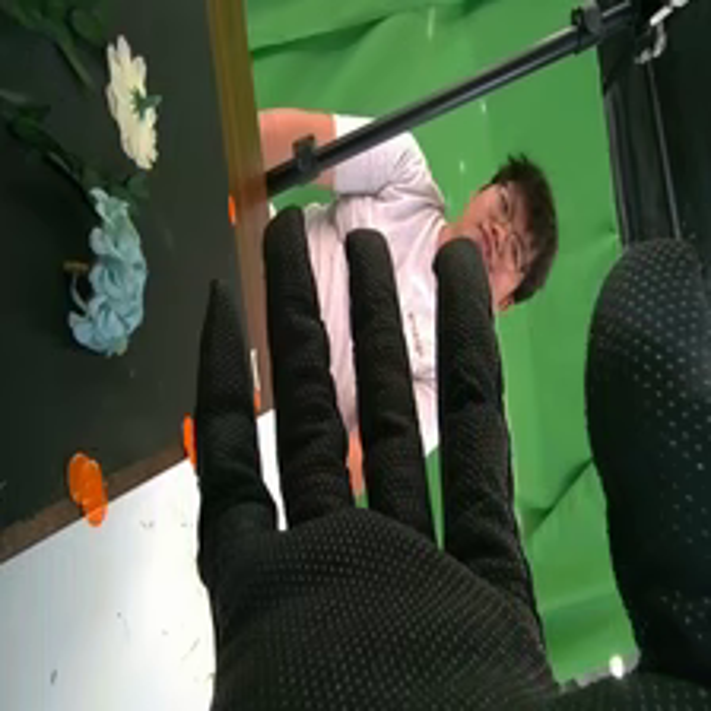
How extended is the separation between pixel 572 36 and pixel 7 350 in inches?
24.14

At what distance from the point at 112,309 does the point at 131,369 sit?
0.103ft

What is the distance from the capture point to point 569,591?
1335 millimetres

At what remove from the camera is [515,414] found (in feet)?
4.626

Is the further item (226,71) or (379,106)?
(379,106)

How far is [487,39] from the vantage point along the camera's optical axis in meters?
1.484

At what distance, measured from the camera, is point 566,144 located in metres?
1.482

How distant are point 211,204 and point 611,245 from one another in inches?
63.10

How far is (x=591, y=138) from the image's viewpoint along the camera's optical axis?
147.5 cm

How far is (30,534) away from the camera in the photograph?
139mm

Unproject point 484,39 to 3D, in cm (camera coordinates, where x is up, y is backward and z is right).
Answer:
(73.4, -148.4, 52.1)

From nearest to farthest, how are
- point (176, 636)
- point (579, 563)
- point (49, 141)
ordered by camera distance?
1. point (49, 141)
2. point (176, 636)
3. point (579, 563)

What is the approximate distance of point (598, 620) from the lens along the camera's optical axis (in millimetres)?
1323

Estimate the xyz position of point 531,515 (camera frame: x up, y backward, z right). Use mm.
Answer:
(-352, -1374, 665)

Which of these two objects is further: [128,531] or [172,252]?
[172,252]

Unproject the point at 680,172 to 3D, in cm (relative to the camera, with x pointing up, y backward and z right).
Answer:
(77.7, -272.6, 246.7)

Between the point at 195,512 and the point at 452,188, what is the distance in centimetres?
140.0

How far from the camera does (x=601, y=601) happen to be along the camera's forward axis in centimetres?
132.5

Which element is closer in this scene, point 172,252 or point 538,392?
point 172,252

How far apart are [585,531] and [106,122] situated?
1.581 metres

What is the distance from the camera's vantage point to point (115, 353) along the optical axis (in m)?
0.191

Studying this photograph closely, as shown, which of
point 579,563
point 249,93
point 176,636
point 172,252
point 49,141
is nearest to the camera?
point 49,141

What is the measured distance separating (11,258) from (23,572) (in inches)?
2.76
